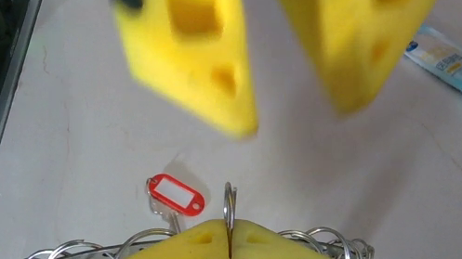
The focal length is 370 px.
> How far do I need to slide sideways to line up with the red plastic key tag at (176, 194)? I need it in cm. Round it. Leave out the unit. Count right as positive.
-4
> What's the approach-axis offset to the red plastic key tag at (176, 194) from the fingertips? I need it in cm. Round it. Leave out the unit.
16
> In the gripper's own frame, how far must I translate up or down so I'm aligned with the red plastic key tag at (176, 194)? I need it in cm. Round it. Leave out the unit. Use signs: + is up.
-12
